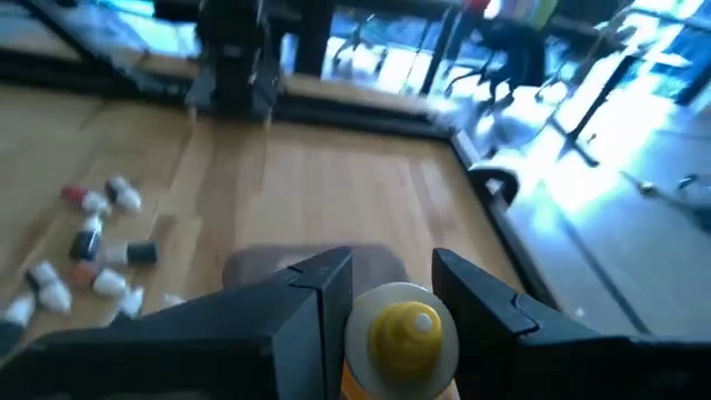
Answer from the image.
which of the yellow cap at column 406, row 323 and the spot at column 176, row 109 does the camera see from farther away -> The spot at column 176, row 109
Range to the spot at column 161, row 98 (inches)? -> About 20.4 in
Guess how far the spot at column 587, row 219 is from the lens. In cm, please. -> About 209.6 cm
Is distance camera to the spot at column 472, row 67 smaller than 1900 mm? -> No
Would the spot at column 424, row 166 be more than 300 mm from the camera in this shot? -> Yes
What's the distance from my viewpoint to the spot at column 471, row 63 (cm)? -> About 312.7 cm
